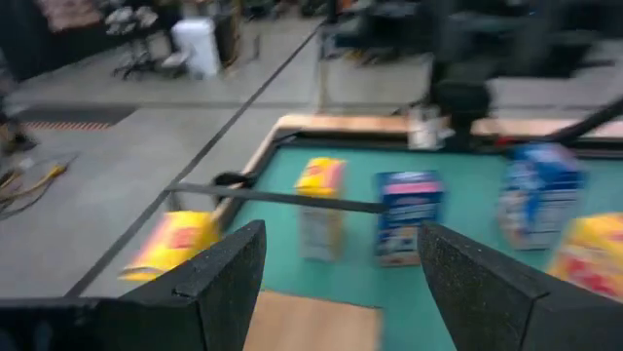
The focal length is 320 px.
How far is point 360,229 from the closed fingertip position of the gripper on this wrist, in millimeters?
365

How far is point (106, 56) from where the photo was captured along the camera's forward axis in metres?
5.085

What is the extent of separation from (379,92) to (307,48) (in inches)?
82.42

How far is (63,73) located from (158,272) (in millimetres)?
5912

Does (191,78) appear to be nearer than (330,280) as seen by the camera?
No

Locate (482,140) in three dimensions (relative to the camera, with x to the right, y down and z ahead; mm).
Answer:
(322, -72, 601)

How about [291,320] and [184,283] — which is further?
[291,320]

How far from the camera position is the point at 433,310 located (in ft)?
1.165

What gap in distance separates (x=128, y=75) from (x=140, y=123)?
5.935 feet

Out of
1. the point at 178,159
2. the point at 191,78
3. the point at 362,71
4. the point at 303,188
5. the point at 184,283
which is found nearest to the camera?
the point at 184,283

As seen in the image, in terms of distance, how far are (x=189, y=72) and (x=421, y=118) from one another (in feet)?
13.350

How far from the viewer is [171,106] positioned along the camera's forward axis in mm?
3264

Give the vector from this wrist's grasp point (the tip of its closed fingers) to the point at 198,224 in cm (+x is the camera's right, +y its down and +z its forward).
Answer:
(-10.4, 1.8, 14.5)

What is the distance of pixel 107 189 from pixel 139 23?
2.881 m

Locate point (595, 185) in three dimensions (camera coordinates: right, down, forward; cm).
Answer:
(44.4, 1.2, 49.2)

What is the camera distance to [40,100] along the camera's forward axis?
12.179 feet

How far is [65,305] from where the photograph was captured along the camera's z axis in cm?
3.5

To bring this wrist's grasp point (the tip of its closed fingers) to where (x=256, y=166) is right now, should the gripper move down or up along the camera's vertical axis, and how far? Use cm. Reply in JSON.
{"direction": "up", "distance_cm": 4.2}

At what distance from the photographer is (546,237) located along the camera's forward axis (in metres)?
0.392

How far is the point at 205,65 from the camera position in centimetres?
394.3

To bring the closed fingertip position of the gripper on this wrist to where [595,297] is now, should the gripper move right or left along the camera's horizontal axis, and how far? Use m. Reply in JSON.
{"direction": "right", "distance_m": 0.042}

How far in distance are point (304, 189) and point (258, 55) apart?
15.196 feet

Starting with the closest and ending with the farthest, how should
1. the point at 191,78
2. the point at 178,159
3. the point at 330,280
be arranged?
the point at 330,280 < the point at 178,159 < the point at 191,78

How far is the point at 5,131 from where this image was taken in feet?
8.534

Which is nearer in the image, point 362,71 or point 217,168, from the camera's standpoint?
point 217,168

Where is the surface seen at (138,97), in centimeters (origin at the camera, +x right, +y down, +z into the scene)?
(-199.0, -91.0, 354.6)

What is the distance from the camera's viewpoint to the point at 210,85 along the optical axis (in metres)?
3.703
